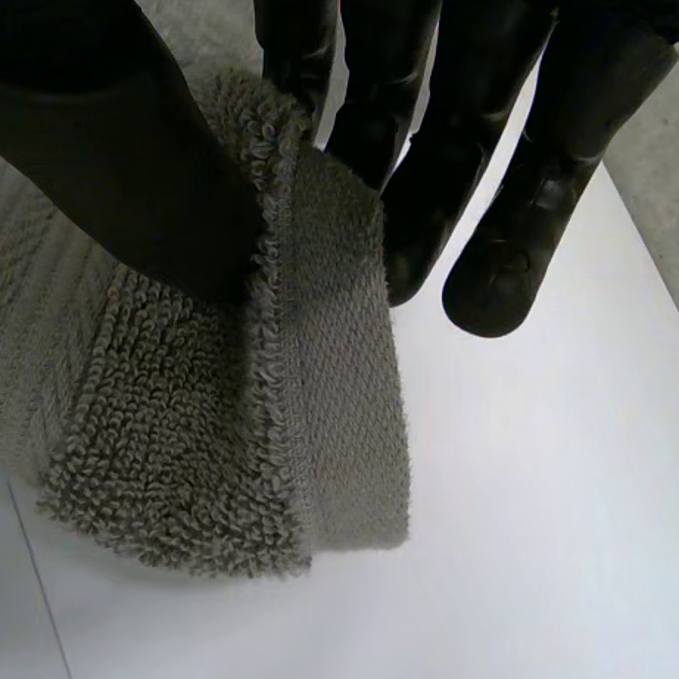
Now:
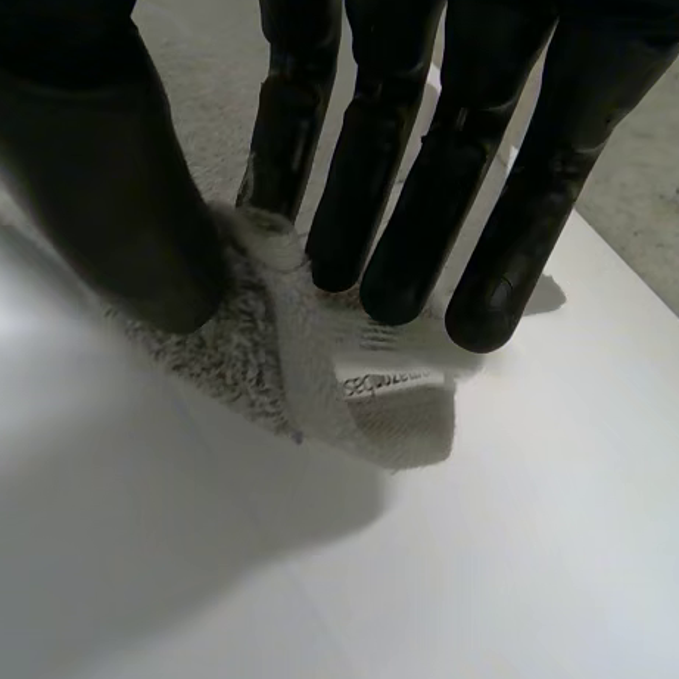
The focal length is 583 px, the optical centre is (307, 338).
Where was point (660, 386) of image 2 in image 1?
[649, 424]
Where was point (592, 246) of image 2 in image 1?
[629, 247]
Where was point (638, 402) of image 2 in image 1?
[618, 440]
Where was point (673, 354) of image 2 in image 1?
[677, 388]
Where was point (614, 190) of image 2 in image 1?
[672, 189]
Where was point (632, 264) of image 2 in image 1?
[665, 276]
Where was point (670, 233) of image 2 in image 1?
out of view
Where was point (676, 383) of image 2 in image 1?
[668, 423]
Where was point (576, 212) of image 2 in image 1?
[622, 203]
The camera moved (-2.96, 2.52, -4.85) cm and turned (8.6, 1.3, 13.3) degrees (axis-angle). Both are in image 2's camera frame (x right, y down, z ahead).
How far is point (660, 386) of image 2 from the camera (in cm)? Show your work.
Same point in image 1: (649, 424)
Lens distortion: small
Without the rotation = (649, 424) rotated by (-8.6, -1.3, -13.3) degrees = (660, 432)
Shift in y = 432 − 386 = 46 px
Pixels from centre = 432 − 338 = 94 px
Depth = (focal length × move down − pixels from centre × move ahead) / shift = (583 × 2.52 − 94 × (-4.85)) / 46 = (1469.16 − (-455.9)) / 46 = 1925.06 / 46 = 41.8 cm
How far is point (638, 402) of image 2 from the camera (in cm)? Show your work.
Same point in image 1: (618, 440)
Lens distortion: small
Without the rotation = (618, 440) rotated by (-8.6, -1.3, -13.3) degrees = (635, 455)
Shift in y = 455 − 402 = 53 px
Pixels from centre = 455 − 338 = 117 px
Depth = (focal length × move down − pixels from centre × move ahead) / shift = (583 × 2.52 − 117 × (-4.85)) / 53 = (1469.16 − (-567.45)) / 53 = 2036.61 / 53 = 38.4 cm
